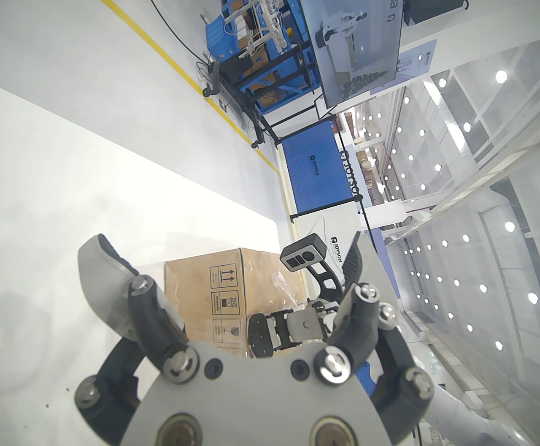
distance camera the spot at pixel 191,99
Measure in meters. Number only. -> 1.683
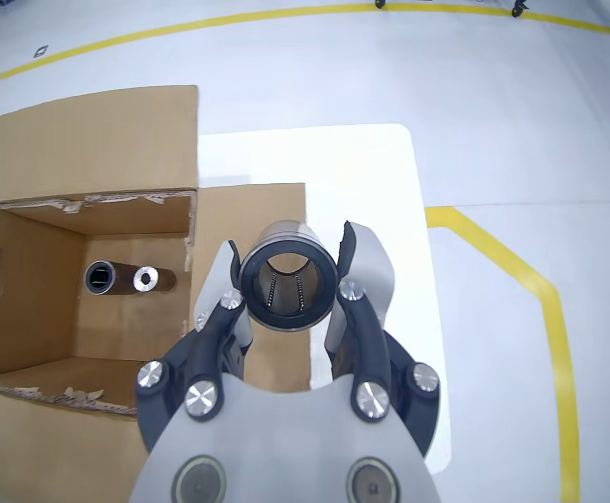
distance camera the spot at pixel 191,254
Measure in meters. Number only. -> 0.242
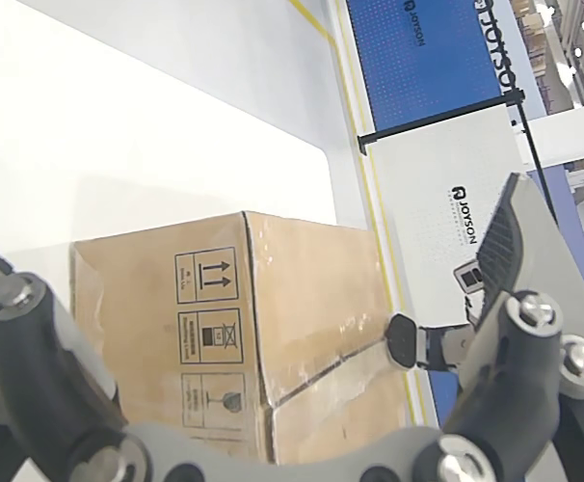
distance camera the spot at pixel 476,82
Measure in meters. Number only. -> 2.970
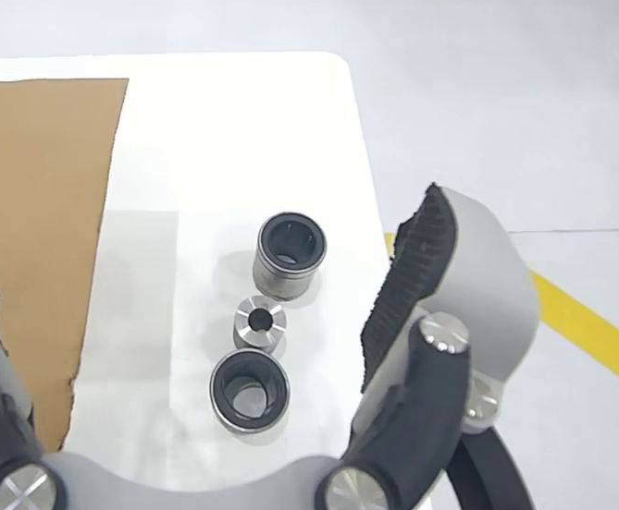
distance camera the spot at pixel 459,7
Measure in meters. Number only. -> 1.549
